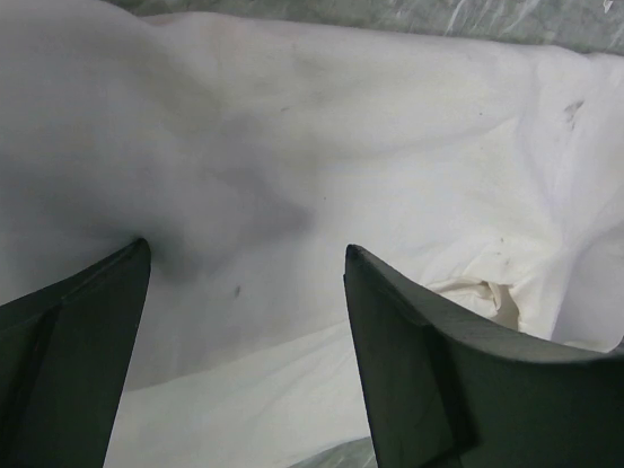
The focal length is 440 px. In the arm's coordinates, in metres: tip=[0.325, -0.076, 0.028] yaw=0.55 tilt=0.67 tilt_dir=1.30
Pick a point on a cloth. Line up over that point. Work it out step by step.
Cloth: at (73, 126)
Going straight down, the gripper lands at: (222, 231)
Gap right in the image ≈ -0.044 m
Gap up in the image ≈ 0.045 m
Image right, in the arm's axes = (cos(yaw), sin(yaw)) = (cos(0.55), sin(0.55)) = (0.853, 0.523)
Image up, in the arm's axes = (-sin(yaw), cos(yaw)) = (-0.523, 0.853)
Move = gap right * image right + gap up * image up = -0.044 * (0.853, 0.523) + 0.045 * (-0.523, 0.853) = (-0.061, 0.015) m
Target = tip + move = (0.325, -0.076) + (-0.061, 0.015) = (0.264, -0.061) m
Distance to move = sqrt((-0.061)^2 + 0.015^2) = 0.063 m
Lined up before moving (within 0.02 m)? 0.063 >= 0.02, so no
